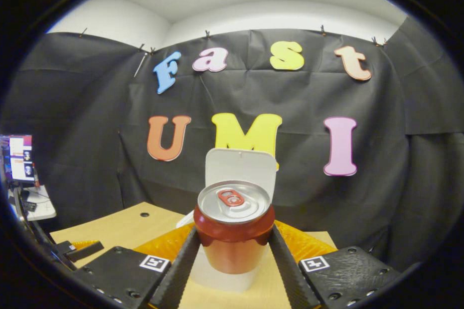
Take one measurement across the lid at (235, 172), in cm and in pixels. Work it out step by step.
True size: about 19.5 cm
Opposite edges: (205, 168), (275, 178)
Size in the image = sqrt((275 - 205)^2 + (178 - 168)^2) = 71 px
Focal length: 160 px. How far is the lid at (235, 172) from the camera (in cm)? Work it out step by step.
Distance from the camera = focal length * true size / size in the image = 160 * 19.5 / 71 = 43.9 cm
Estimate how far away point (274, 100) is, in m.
0.741
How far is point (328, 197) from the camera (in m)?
0.652
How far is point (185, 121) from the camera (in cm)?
86.4
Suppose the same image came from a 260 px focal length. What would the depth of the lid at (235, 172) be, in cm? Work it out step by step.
Distance from the camera = focal length * true size / size in the image = 260 * 19.5 / 71 = 71.4 cm
